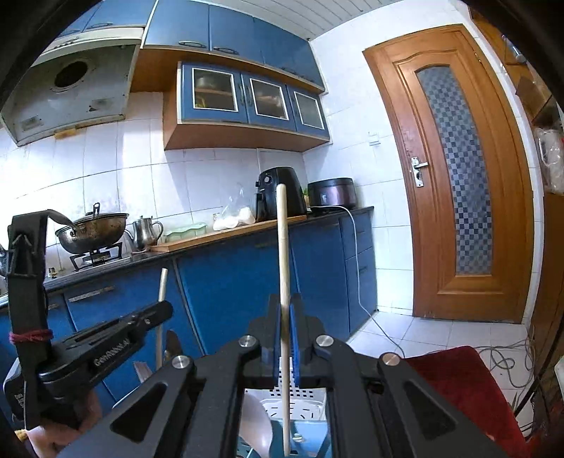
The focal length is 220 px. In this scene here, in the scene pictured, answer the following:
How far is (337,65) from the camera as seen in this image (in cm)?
120.5

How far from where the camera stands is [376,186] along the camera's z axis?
4.317ft

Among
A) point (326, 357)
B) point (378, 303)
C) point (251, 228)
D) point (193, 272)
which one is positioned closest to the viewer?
point (326, 357)

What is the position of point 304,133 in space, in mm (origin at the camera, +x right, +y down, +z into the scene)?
(142, -720, 1270)

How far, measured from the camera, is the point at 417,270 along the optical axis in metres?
1.173

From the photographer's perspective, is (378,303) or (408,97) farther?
(378,303)

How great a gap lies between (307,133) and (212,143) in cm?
61.8

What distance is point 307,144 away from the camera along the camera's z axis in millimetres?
1498

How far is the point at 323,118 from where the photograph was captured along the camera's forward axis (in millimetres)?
1418

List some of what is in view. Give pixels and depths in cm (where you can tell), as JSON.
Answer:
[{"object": "pale spoon", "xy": [259, 426], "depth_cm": 10.5}, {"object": "upright chopstick", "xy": [282, 246]}, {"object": "white caddy", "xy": [292, 404]}]

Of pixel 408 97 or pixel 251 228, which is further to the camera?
pixel 408 97

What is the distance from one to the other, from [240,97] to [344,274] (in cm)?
112.6

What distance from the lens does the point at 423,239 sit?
1110 mm

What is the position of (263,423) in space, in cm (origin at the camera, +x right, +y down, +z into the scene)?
(-1.3, 11.8, 10.6)

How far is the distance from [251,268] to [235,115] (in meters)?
0.766

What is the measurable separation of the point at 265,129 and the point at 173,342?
3.884 ft

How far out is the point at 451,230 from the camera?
0.968 metres

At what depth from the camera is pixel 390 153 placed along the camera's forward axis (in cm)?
117.6
